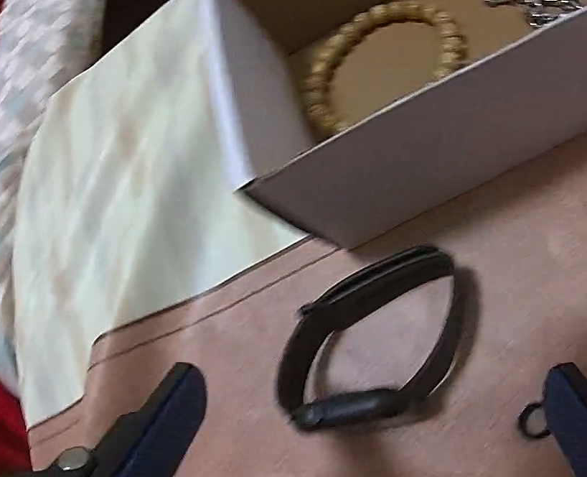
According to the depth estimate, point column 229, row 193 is 0.210 m from the camera.
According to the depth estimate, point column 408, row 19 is 0.189 m from the camera.
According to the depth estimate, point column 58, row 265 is 0.271 m from the camera.
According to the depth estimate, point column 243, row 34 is 0.173 m from the camera.
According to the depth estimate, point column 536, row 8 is 0.158 m from the camera.
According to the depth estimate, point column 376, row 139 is 0.111 m from the camera.
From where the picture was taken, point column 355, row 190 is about 0.132 m away.
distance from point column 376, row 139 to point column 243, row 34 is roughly 0.097 m
